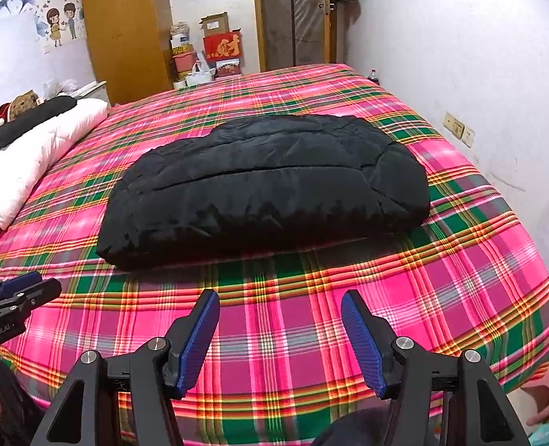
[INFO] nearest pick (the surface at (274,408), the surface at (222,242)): surface at (274,408)
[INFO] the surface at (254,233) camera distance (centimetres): 28.8
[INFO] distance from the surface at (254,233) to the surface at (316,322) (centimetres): 12.6
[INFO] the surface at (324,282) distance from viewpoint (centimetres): 29.7
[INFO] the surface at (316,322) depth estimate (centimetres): 26.3
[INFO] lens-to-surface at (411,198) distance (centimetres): 28.2
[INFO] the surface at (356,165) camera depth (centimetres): 30.0
